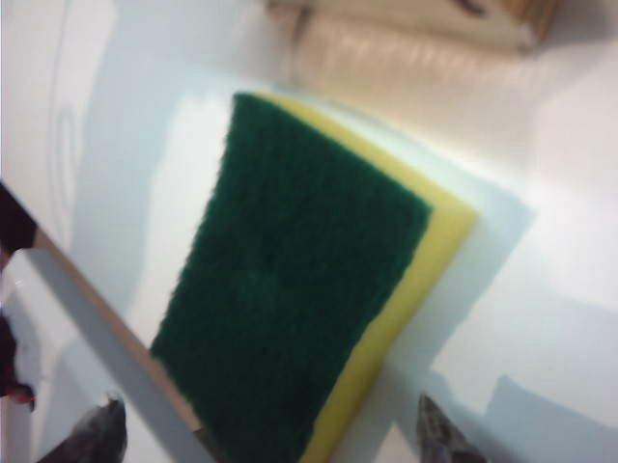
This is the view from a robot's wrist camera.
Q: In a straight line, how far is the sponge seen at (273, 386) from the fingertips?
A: approximately 1.3 inches
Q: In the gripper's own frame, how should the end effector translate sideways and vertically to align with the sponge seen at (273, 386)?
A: 0.1 inches to the left / 0.9 inches down
